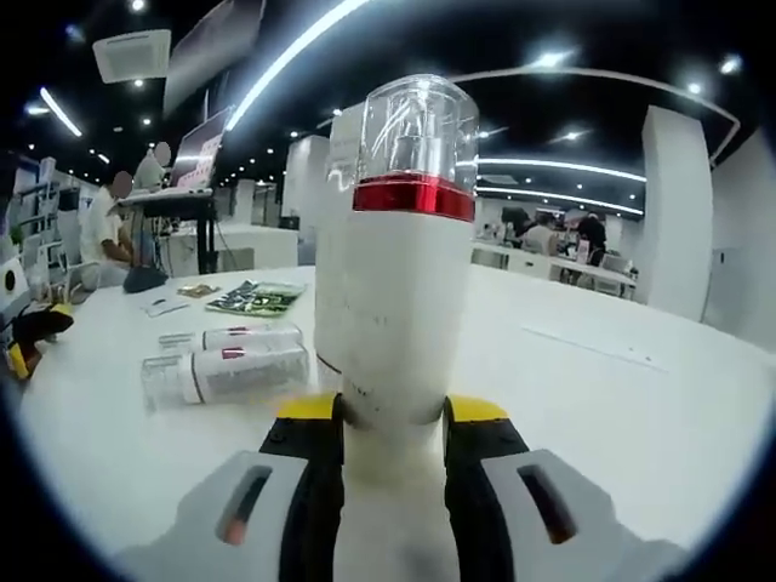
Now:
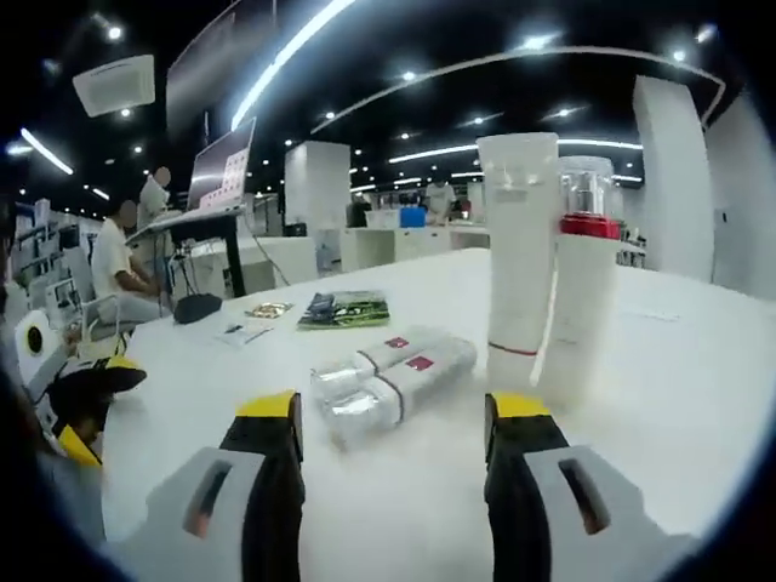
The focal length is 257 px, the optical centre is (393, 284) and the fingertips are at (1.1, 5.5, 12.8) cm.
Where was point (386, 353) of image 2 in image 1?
[219, 339]
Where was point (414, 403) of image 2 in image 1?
[212, 388]
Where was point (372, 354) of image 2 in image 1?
[209, 338]
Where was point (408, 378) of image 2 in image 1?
[207, 363]
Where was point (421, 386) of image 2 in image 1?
[217, 373]
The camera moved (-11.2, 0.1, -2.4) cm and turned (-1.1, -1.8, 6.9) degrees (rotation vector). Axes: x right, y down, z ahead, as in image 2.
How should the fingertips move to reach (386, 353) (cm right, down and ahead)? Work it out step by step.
In image 1: (219, 339)
Lens distortion: too large to triangulate
Depth ≈ 18.4 cm
Right of the camera ≈ -0.5 cm
Down from the camera ≈ 5.1 cm
Offset = (right, down, depth) - fingertips = (-0.5, 5.1, 18.4) - (1.1, 5.5, 12.8) = (-1.6, -0.4, 5.6) cm
Between the fingers? no
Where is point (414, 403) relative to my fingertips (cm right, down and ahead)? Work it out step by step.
In image 1: (212, 388)
Lens distortion: too large to triangulate
Depth ≈ 14.6 cm
Right of the camera ≈ 1.3 cm
Down from the camera ≈ 7.3 cm
Offset = (right, down, depth) - fingertips = (1.3, 7.3, 14.6) - (1.1, 5.5, 12.8) = (0.2, 1.8, 1.8) cm
Between the fingers? no
